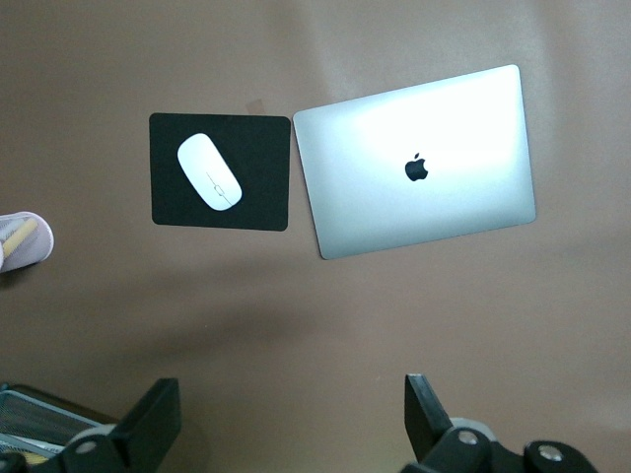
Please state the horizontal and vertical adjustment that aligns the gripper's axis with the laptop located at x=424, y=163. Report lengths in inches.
right: 6 in; up: 5 in
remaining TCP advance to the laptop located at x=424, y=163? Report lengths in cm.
37 cm
